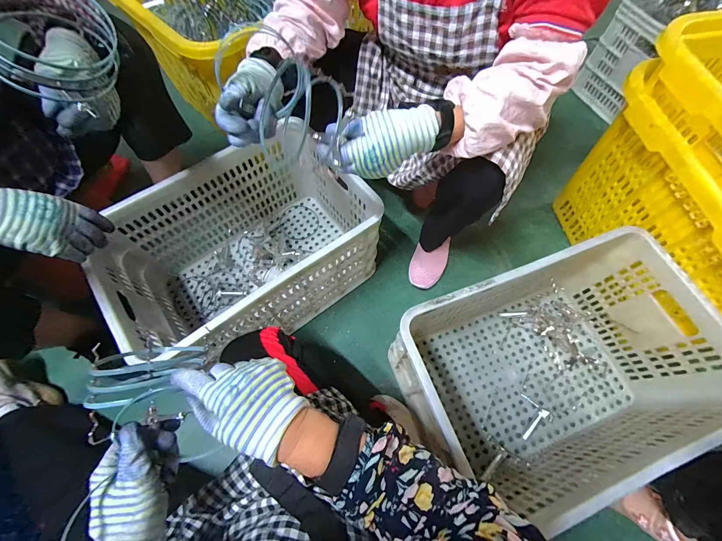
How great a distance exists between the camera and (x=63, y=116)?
40.0 cm

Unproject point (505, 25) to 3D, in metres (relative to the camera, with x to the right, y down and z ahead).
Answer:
(0.217, -0.370, 0.480)

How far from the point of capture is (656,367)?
67.4cm

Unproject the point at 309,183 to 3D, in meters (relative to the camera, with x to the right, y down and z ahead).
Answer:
(-0.151, -0.257, 0.933)

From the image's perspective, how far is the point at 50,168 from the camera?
60.7cm

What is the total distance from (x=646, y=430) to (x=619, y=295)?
27.8 centimetres

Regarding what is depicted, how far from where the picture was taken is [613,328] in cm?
75.6

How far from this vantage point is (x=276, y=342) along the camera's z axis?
589 millimetres

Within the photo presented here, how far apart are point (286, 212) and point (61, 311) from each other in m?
0.580

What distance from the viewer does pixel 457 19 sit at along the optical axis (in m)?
0.491

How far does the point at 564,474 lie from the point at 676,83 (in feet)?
2.230

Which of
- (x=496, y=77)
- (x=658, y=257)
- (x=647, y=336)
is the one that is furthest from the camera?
(x=647, y=336)

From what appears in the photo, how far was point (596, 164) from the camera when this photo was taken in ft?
2.523

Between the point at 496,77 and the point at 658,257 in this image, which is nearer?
the point at 496,77

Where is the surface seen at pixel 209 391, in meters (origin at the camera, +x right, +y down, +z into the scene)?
(-0.142, 0.114, 0.299)

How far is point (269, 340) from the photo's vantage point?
0.585 m

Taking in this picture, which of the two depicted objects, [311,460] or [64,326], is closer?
[311,460]

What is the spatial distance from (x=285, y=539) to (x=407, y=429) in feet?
1.229

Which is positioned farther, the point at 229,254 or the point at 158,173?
the point at 229,254

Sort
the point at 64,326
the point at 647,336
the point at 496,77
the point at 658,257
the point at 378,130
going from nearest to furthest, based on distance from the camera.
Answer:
1. the point at 378,130
2. the point at 496,77
3. the point at 658,257
4. the point at 647,336
5. the point at 64,326

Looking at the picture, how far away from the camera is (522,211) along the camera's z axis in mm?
977

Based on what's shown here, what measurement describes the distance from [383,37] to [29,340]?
2.829 feet

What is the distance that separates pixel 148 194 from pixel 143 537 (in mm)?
582
